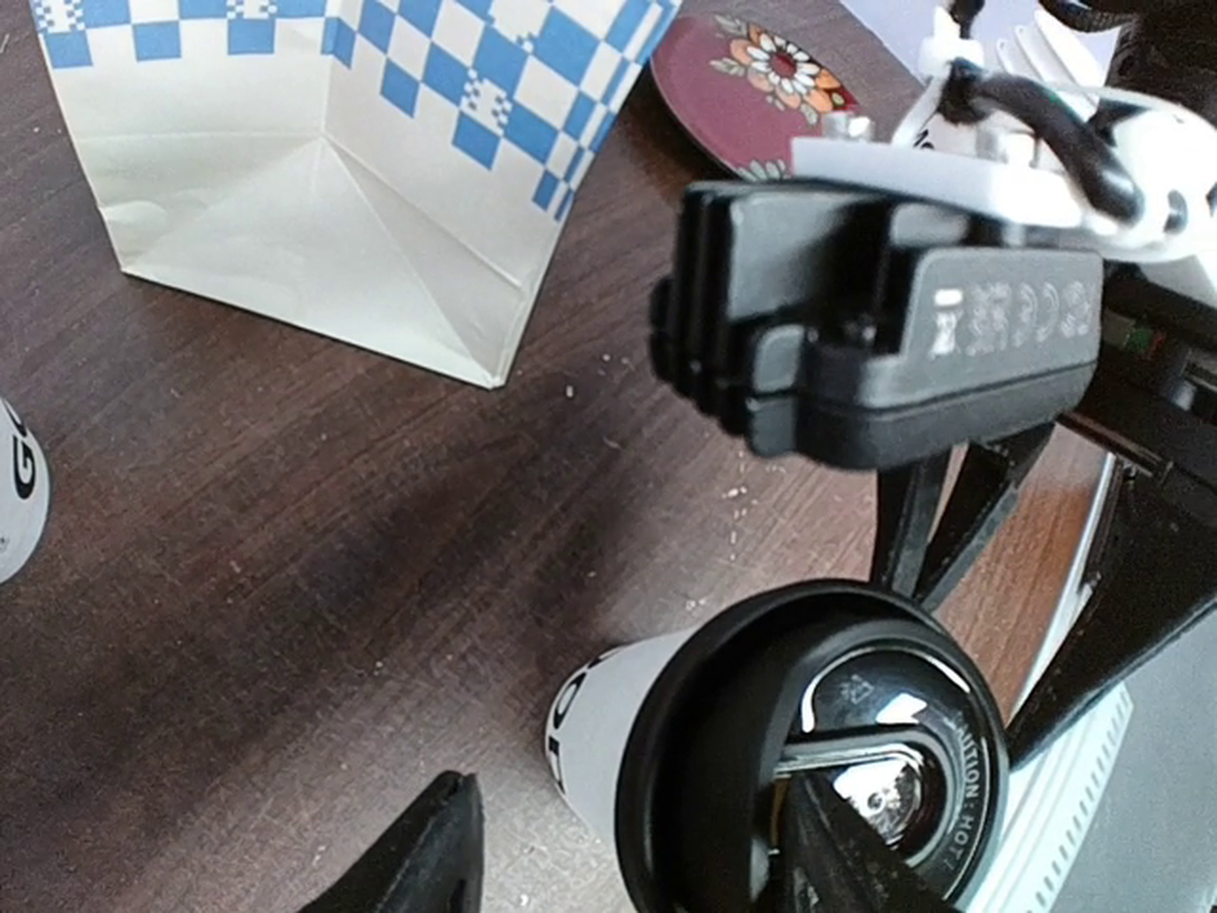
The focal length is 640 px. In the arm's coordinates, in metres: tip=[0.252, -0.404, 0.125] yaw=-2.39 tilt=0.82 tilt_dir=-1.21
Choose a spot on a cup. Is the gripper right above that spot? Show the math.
Cup: pixel (677, 733)
Spot straight below the gripper: (627, 805)
Gap right in the picture ≈ 0.009 m
Gap up in the picture ≈ 0.012 m
Picture right, in the arm's axes = (cos(yaw), sin(yaw)) = (cos(-2.39), sin(-2.39)) = (-0.731, -0.683)
Picture up, in the arm's axes = (-sin(yaw), cos(yaw)) = (0.683, -0.731)
Move = gap right * picture right + gap up * picture up = 0.009 * (-0.731, -0.683) + 0.012 * (0.683, -0.731) = (0.002, -0.015) m
Target = tip + move = (0.252, -0.404) + (0.002, -0.015) = (0.254, -0.419) m
Distance to move = sqrt(0.002^2 + (-0.015)^2) = 0.015 m
Lined up (within 0.02 m)? 0.015 < 0.02, so yes
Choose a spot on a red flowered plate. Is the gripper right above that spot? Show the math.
Red flowered plate: pixel (742, 86)
Spot straight below the gripper: (627, 805)
Gap right in the picture ≈ 0.105 m
Gap up in the picture ≈ 0.335 m
Picture right, in the arm's axes = (cos(yaw), sin(yaw)) = (cos(-2.39), sin(-2.39)) = (-0.731, -0.683)
Picture up, in the arm's axes = (-sin(yaw), cos(yaw)) = (0.683, -0.731)
Move = gap right * picture right + gap up * picture up = 0.105 * (-0.731, -0.683) + 0.335 * (0.683, -0.731) = (0.152, -0.317) m
Target = tip + move = (0.252, -0.404) + (0.152, -0.317) = (0.404, -0.721) m
Distance to move = sqrt(0.152^2 + (-0.317)^2) = 0.352 m
Lined up (within 0.02 m)? 0.352 >= 0.02, so no
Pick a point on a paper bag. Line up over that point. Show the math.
Paper bag: pixel (356, 172)
Spot straight below the gripper: (627, 805)
Gap right in the picture ≈ -0.067 m
Gap up in the picture ≈ 0.148 m
Picture right, in the arm's axes = (cos(yaw), sin(yaw)) = (cos(-2.39), sin(-2.39)) = (-0.731, -0.683)
Picture up, in the arm's axes = (-sin(yaw), cos(yaw)) = (0.683, -0.731)
Move = gap right * picture right + gap up * picture up = -0.067 * (-0.731, -0.683) + 0.148 * (0.683, -0.731) = (0.150, -0.062) m
Target = tip + move = (0.252, -0.404) + (0.150, -0.062) = (0.402, -0.466) m
Distance to move = sqrt(0.150^2 + (-0.062)^2) = 0.162 m
Already lined up (within 0.02 m)? 0.162 >= 0.02, so no
